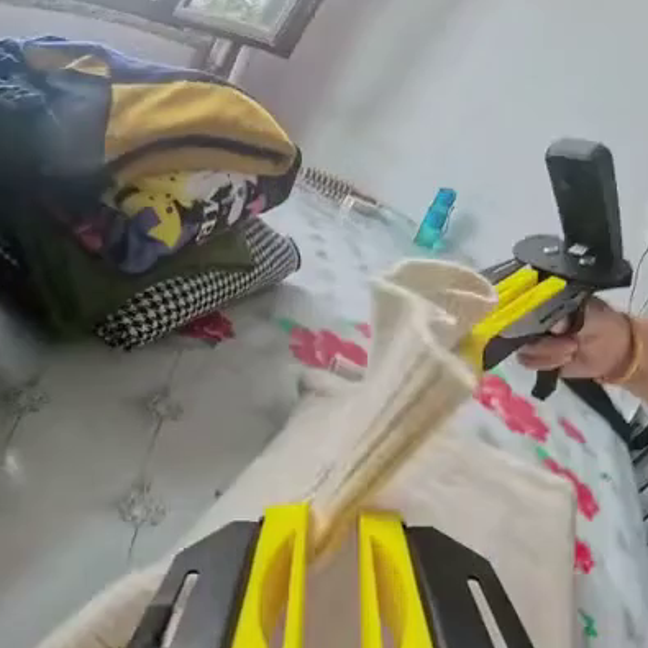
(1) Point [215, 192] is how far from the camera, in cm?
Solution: 55.4
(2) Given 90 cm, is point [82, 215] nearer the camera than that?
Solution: yes
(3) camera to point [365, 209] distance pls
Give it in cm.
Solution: 220.9
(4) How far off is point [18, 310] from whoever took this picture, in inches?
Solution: 21.1
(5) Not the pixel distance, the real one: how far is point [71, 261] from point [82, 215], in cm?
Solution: 5.3
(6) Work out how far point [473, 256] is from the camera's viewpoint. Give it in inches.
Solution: 88.8
